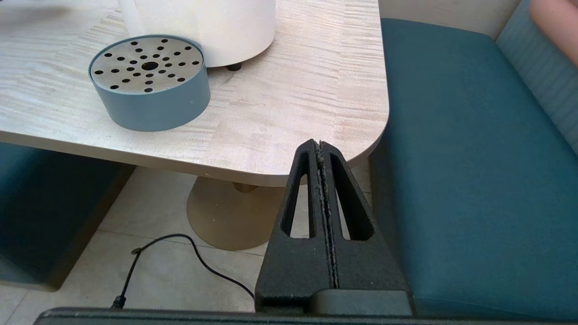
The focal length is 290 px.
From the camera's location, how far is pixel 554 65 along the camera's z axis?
95.8cm

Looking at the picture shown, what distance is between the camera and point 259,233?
3.298 ft

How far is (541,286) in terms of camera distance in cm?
55.4

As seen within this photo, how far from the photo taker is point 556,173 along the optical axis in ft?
2.448

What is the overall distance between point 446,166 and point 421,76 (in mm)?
399

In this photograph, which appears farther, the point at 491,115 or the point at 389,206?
the point at 491,115

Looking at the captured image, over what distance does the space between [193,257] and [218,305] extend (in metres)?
0.173

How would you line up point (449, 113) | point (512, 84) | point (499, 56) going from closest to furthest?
point (449, 113)
point (512, 84)
point (499, 56)

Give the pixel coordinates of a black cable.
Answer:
[193, 243]

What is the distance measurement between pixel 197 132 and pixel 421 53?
1.037 metres

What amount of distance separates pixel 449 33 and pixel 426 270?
3.489ft

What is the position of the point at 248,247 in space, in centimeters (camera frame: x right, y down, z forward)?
(-14.0, 27.7, 97.0)

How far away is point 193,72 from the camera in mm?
315

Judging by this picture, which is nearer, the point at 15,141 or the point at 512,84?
the point at 15,141

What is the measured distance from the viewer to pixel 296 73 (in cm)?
41.1

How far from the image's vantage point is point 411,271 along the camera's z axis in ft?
1.930

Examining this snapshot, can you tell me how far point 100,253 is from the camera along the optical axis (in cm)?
93.6

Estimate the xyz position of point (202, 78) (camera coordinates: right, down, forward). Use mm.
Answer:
(-99, -97, 328)
